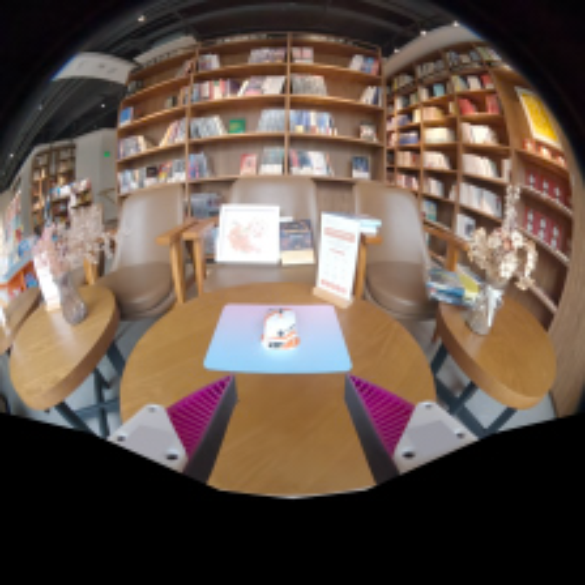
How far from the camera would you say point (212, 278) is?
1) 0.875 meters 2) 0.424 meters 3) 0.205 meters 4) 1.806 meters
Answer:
1
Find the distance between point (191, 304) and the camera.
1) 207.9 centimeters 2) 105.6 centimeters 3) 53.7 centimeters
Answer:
3
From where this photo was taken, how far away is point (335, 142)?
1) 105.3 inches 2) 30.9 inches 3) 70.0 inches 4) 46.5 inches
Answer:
3
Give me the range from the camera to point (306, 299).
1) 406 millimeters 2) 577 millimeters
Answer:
2
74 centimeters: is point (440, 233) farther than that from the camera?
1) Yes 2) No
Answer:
1
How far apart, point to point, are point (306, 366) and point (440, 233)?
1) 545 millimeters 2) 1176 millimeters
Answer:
2
